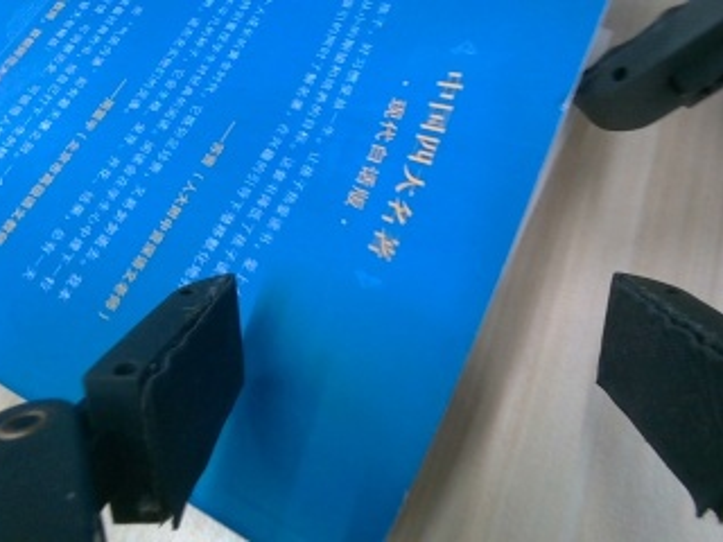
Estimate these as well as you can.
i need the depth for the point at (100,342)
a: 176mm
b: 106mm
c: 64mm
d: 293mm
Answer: b: 106mm
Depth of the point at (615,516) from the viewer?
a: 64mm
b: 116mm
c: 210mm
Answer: b: 116mm
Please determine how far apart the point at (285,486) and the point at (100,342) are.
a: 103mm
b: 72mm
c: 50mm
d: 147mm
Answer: c: 50mm
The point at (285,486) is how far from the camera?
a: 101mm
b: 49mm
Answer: a: 101mm
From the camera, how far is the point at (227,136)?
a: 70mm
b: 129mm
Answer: b: 129mm
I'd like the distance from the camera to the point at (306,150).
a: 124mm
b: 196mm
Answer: a: 124mm
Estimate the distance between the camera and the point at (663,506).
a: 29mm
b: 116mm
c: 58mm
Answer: b: 116mm
